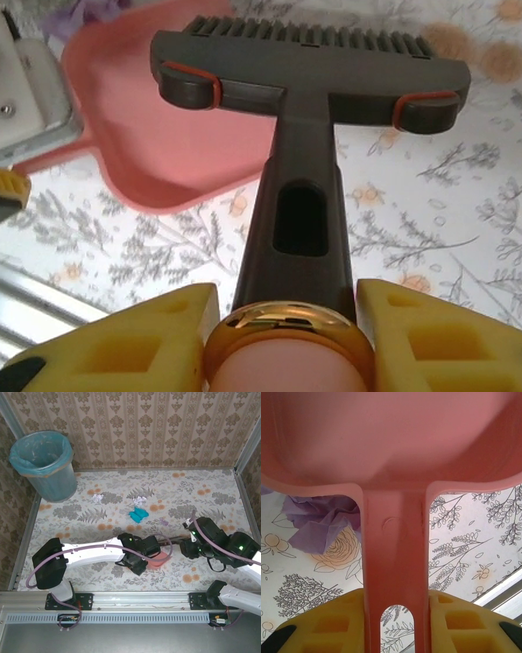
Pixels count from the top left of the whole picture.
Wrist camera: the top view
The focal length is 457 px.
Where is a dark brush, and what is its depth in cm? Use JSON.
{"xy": [309, 64], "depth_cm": 19.5}
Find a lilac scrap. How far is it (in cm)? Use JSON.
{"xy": [89, 7], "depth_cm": 34.3}
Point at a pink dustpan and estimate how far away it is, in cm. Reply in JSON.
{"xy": [163, 124], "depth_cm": 31.6}
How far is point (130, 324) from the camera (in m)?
0.073
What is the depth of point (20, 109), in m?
0.169
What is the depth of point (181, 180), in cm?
31.0
